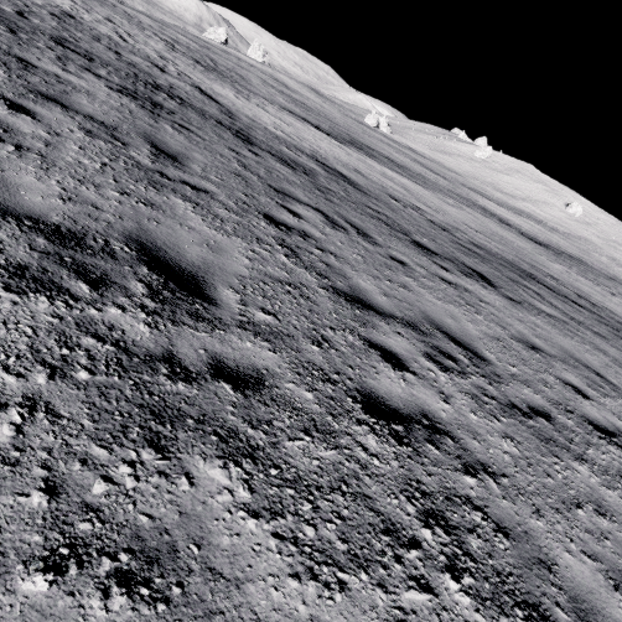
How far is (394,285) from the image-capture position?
6.66m

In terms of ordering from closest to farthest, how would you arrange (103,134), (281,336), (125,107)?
(281,336)
(103,134)
(125,107)

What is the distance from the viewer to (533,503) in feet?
10.8

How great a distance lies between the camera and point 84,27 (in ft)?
51.4

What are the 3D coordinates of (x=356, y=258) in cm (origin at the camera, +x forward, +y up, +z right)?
(696, 93, 82)

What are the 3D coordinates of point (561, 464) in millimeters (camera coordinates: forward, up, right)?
(4081, -1650, 2718)

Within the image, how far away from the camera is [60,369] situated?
7.74 feet

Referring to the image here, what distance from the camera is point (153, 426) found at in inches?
90.6

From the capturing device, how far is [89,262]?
3.37 metres

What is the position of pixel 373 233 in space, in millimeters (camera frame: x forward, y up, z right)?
(9173, 1810, 1485)

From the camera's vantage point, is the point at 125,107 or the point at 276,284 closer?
the point at 276,284

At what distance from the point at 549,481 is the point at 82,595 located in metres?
3.89

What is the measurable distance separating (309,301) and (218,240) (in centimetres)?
134

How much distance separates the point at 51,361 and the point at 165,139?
21.2 feet

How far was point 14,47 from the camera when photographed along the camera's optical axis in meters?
8.40

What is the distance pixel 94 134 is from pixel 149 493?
19.2ft

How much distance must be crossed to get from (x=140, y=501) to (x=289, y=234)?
492 centimetres

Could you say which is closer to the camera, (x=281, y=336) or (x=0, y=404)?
(x=0, y=404)

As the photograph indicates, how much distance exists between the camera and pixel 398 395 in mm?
3767

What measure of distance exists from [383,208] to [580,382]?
308 inches

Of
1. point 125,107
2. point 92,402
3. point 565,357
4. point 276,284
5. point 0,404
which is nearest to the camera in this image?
point 0,404

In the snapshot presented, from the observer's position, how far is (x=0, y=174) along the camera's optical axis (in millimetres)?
3925

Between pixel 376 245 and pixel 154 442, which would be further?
pixel 376 245
